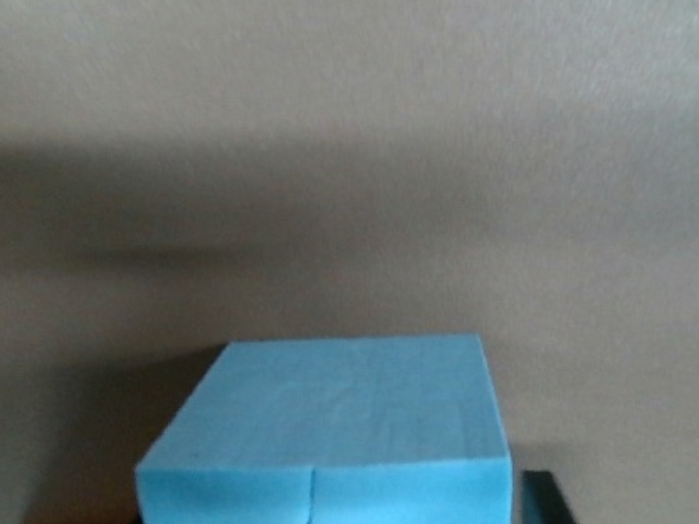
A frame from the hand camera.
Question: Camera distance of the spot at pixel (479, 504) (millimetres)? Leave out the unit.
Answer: 105

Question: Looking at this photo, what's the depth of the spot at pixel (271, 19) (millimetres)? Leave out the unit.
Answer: 141

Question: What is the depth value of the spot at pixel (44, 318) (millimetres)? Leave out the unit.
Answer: 163

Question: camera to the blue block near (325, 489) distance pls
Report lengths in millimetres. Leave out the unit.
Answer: 106

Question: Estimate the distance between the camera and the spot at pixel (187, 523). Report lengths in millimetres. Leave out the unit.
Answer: 110

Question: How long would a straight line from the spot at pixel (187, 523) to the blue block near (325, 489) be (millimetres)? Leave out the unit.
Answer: 24

